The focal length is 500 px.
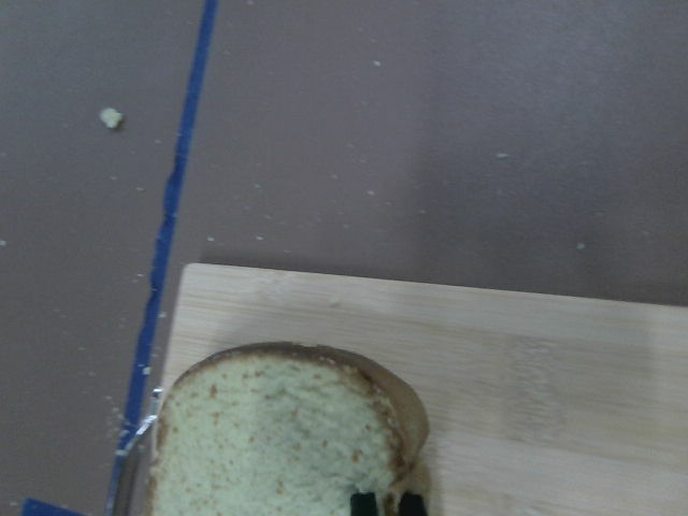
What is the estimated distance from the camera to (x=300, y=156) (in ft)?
0.765

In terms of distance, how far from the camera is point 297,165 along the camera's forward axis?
0.763ft

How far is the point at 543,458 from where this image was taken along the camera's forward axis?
0.549 feet

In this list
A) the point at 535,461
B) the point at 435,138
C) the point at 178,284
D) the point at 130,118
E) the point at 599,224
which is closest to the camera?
the point at 535,461

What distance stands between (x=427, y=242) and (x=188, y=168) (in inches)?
4.95

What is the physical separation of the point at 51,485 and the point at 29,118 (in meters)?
0.201

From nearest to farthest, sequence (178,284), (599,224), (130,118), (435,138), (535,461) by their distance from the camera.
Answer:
1. (535,461)
2. (599,224)
3. (435,138)
4. (178,284)
5. (130,118)

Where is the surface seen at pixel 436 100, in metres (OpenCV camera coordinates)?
(0.041, -0.069, 0.220)

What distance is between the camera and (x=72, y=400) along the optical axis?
0.795 feet

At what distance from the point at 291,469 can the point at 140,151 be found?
0.185 meters

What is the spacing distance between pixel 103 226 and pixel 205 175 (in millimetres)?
62

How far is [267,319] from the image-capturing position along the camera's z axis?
0.202m

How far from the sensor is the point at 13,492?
0.794 ft

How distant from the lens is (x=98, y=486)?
230 mm

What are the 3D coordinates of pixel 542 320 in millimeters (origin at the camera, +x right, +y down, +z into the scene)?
(71, 23, 177)

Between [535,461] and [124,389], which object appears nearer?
[535,461]

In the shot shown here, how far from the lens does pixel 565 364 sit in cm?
17.2

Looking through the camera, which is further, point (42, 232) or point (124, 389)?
point (42, 232)

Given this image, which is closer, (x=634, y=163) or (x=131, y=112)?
(x=634, y=163)

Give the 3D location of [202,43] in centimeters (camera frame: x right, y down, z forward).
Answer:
(-7.5, -11.3, 26.3)

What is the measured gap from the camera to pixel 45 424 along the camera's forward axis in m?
0.244

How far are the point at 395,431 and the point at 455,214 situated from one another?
9.8 cm

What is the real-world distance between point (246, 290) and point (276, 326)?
0.067 ft
